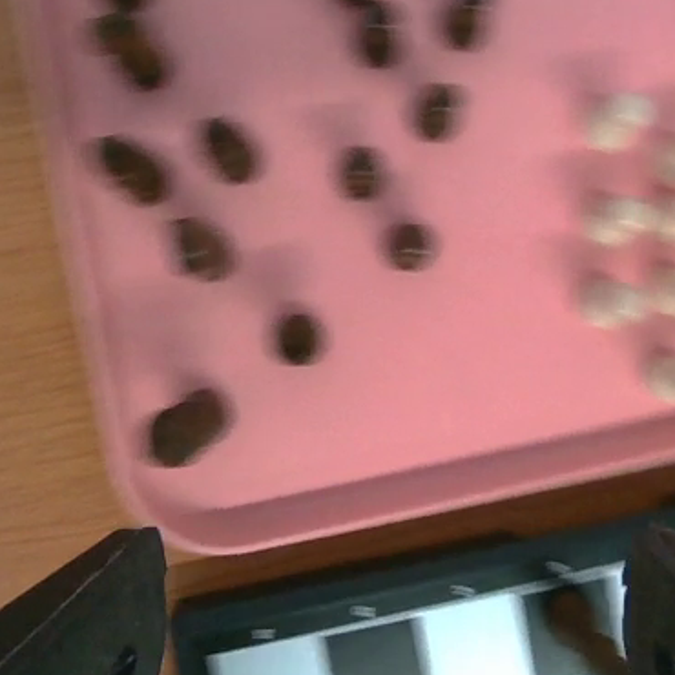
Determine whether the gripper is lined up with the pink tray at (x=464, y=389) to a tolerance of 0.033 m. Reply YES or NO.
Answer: NO
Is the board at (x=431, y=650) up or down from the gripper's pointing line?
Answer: down
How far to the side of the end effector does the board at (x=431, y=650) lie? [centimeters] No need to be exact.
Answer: right: 1 cm
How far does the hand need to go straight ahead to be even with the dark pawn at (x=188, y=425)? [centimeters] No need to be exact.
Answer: 8 cm
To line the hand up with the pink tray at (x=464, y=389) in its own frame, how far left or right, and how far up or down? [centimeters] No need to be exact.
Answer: right: 2 cm, then down: 5 cm
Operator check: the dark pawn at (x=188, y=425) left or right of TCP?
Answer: left
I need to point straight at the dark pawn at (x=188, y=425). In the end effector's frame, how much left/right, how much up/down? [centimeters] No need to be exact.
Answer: left: 5 cm, then down: 3 cm
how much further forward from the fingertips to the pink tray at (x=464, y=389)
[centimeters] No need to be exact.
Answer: 13 cm
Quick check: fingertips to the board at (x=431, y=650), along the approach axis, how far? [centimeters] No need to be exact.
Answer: 9 cm
